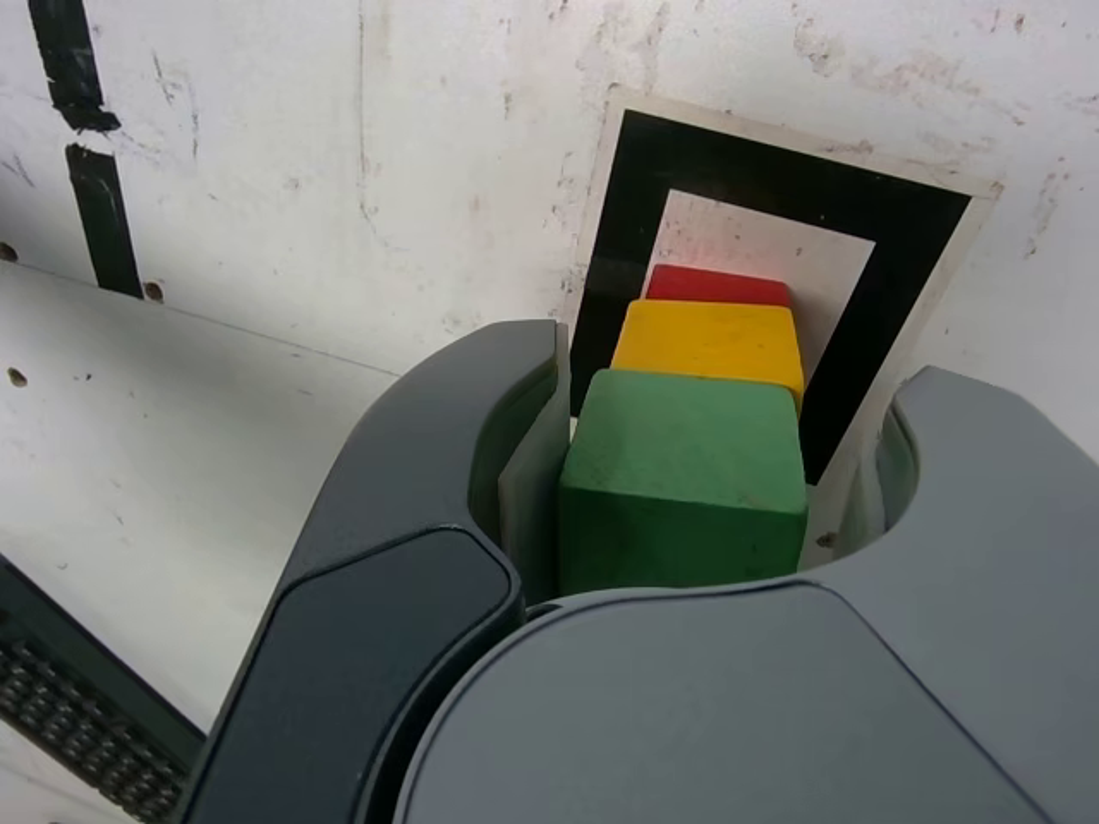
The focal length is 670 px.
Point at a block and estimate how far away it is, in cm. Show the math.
Pixel: (673, 282)
Opposite edges: (650, 281), (787, 289)
Apparent size = sqrt((787 - 650)**2 + (289 - 281)**2) = 137 px
Physical size ~ 4.1 cm
Depth = focal length * physical size / apparent size = 670 * 4.1 / 137 = 20.1 cm
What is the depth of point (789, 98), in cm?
17.6
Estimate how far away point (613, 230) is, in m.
0.206
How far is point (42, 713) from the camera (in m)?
0.430
